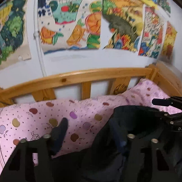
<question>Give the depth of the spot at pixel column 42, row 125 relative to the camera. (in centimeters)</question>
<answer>The spot at pixel column 42, row 125 sits about 14.6cm away.</answer>
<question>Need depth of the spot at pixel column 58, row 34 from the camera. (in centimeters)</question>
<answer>Somewhere near 27.7cm.</answer>
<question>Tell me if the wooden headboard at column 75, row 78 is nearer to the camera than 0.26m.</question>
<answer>Nope.</answer>
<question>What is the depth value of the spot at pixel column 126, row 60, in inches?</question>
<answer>18.3in, roughly.</answer>
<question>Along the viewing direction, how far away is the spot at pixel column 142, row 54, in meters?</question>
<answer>Roughly 0.465m.</answer>
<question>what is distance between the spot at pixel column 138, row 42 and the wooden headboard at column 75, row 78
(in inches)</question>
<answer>About 16.5in, straight-line.</answer>
